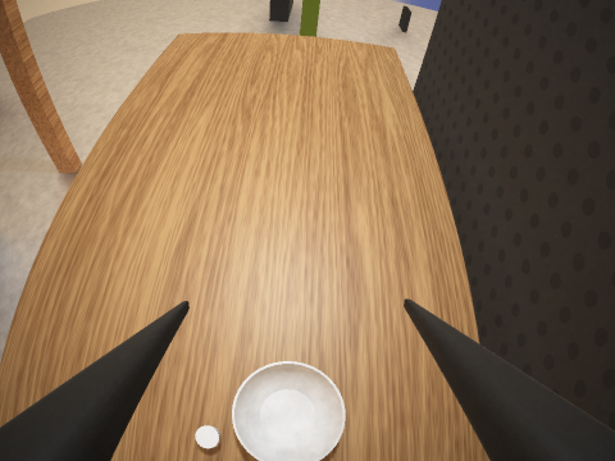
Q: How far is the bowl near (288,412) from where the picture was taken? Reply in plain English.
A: The distance from the camera to the bowl near (288,412) is 37.9 cm.
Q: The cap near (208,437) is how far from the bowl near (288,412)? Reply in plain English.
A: The estimated distance from the cap near (208,437) to the bowl near (288,412) is 10.7 cm.
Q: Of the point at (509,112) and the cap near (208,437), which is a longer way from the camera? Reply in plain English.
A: Between the point at (509,112) and the cap near (208,437), the greater distance from the camera belongs to the point at (509,112).
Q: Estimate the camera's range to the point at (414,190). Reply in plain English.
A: The camera is separated from the point at (414,190) by 62.2 cm.
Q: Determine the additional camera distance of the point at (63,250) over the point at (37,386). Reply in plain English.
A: The point at (63,250) is farther from the camera than the point at (37,386) by 13.4 cm.
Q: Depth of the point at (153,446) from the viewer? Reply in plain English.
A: From where the picture was taken, the point at (153,446) is about 33.3 cm away.
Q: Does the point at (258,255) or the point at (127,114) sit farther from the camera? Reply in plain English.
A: Depth comparison of the point at (258,255) and the point at (127,114): the farther is the point at (127,114).
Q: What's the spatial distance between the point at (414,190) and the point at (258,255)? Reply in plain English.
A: The vector from the point at (414,190) to the point at (258,255) has a length of 32.8 cm.
